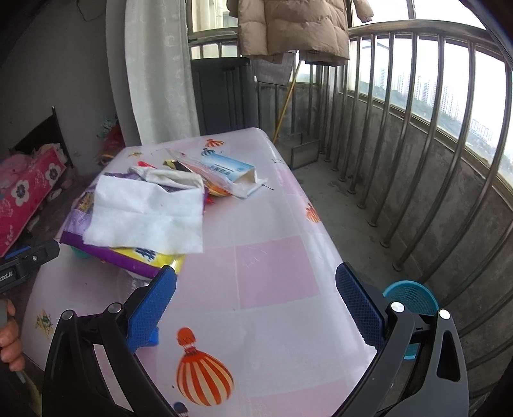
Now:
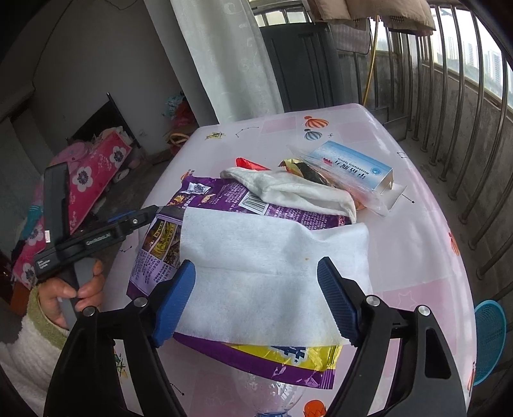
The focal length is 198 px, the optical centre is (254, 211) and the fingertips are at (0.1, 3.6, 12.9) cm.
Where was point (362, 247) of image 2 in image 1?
[198, 200]
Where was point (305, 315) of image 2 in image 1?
[157, 234]
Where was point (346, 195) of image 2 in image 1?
[196, 175]
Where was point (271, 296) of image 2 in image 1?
[138, 224]
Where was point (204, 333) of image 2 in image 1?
[99, 242]
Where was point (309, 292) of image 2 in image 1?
[161, 224]
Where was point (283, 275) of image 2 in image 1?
[148, 214]
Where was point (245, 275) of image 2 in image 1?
[126, 213]
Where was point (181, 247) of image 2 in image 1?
[95, 198]
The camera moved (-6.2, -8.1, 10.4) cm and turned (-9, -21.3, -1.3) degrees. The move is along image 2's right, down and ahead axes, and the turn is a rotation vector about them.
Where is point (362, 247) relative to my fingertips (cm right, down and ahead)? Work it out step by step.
In image 1: (198, 200)
Lens distortion: too large to triangulate
Depth by eye ≈ 13.6 cm
Right of the camera ≈ 8.4 cm
Down from the camera ≈ 2.8 cm
Offset = (right, down, depth) - fingertips = (8.4, 2.8, 13.6) - (0.1, 3.6, 12.9) = (8.3, -0.8, 0.7) cm
Between the fingers? no
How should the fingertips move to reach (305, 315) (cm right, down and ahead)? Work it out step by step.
In image 1: (157, 234)
Lens distortion: too large to triangulate
Depth by eye ≈ 11.8 cm
Right of the camera ≈ 3.5 cm
Down from the camera ≈ 7.0 cm
Offset = (right, down, depth) - fingertips = (3.5, 7.0, 11.8) - (0.1, 3.6, 12.9) = (3.4, 3.4, -1.1) cm
Between the fingers? no
